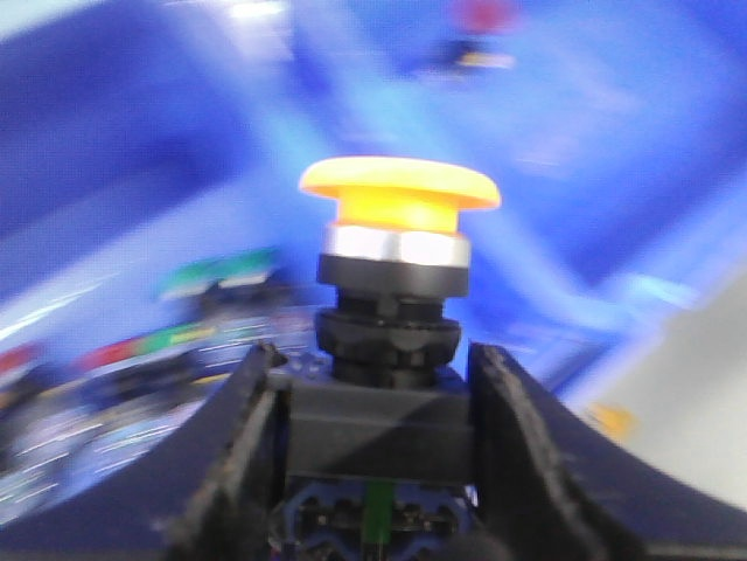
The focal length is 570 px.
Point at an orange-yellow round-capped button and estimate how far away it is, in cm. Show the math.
Pixel: (403, 193)
Endpoints: (300, 183), (499, 202)
Size in pixels = √((499 − 300)² + (202 − 183)²) = 200 px
Real size ≈ 3.6 cm
Distance from the camera = focal length × real size / size in pixels = 570 × 3.6 / 200 = 10.3 cm
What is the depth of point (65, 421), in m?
0.348
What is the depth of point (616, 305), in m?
0.265
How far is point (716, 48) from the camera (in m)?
0.570
